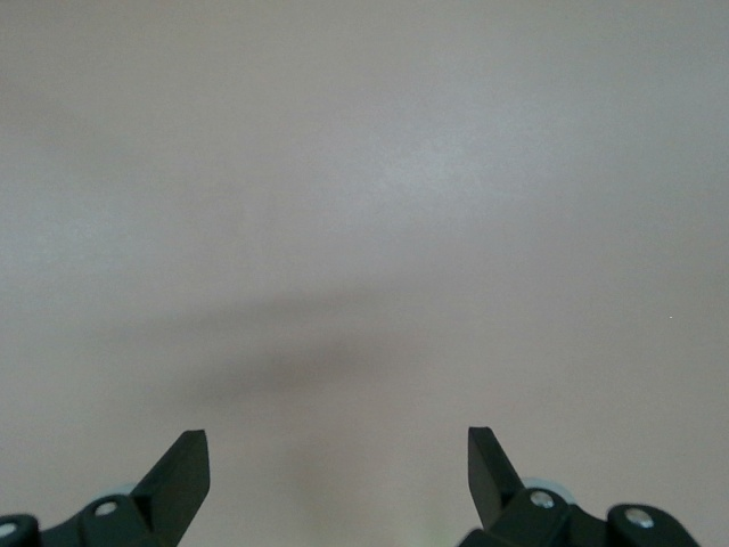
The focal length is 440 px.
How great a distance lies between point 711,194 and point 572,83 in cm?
24.6

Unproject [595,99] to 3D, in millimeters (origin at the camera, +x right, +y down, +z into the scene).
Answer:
(307, -237, 589)

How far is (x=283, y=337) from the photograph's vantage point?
63.6cm

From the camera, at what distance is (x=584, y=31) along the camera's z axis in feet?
1.901

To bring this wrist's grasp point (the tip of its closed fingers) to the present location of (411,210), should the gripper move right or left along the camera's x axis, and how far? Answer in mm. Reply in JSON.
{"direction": "right", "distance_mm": 73}

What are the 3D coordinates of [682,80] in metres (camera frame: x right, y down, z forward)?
(0.422, -0.261, 0.584)

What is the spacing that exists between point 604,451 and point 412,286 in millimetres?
377

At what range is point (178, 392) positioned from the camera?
25.35 inches

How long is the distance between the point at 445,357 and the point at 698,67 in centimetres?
51.5

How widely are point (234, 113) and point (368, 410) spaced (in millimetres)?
461

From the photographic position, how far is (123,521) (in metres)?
0.101

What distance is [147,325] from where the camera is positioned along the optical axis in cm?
63.2

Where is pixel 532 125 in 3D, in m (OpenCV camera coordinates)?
(0.224, -0.203, 0.595)

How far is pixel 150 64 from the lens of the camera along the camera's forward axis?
1.948ft

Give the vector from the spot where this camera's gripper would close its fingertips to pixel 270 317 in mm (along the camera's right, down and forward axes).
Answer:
(-128, 0, 468)

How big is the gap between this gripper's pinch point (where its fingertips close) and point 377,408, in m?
0.503

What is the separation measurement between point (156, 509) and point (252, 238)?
1.724 ft

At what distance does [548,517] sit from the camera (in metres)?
0.098

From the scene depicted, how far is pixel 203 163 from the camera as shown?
1.992 feet

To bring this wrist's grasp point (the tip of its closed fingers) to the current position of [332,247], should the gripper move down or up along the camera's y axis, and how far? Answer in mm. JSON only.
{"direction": "up", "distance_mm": 98}

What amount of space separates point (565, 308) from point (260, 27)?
570mm

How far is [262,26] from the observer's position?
1.922 ft
